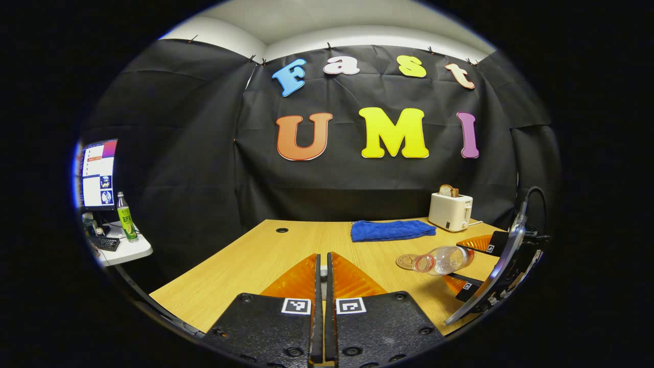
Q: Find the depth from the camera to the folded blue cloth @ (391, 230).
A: Approx. 0.573 meters.
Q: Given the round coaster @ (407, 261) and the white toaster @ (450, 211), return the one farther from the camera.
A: The white toaster.
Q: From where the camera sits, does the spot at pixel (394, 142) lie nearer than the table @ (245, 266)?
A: No.
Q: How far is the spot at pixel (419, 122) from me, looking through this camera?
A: Approx. 0.673 meters.
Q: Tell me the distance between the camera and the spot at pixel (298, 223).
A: Approx. 0.747 meters.
